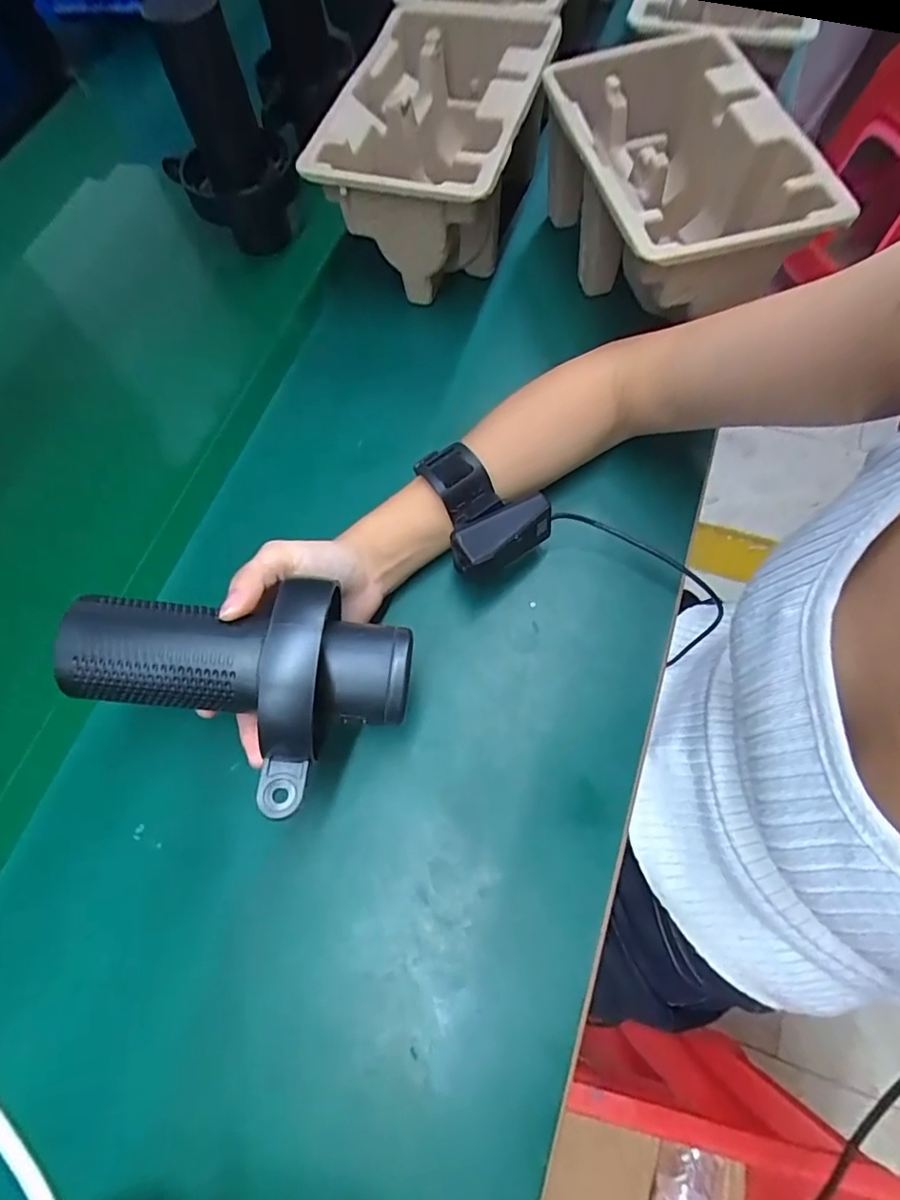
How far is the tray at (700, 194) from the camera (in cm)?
44.7
